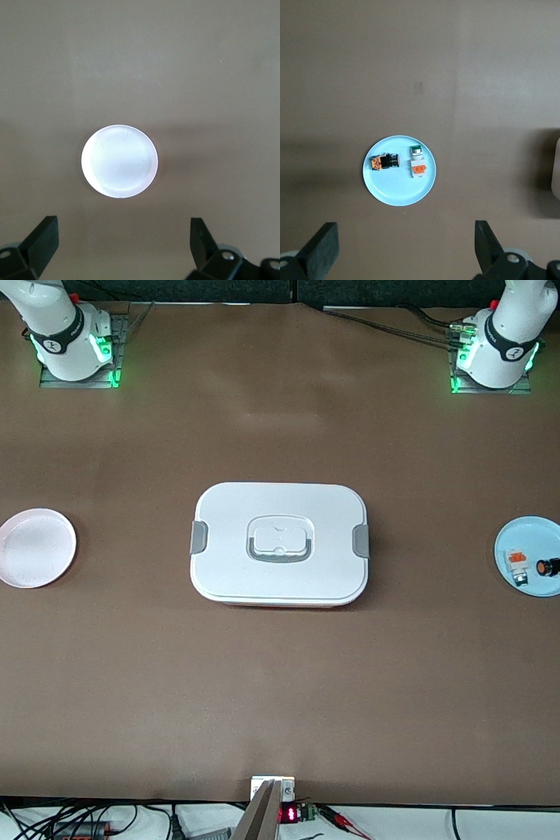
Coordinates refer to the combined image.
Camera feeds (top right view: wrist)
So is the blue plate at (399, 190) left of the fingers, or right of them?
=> Going by the photo, left.
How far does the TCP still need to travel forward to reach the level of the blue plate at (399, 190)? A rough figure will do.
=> Roughly 43 centimeters.
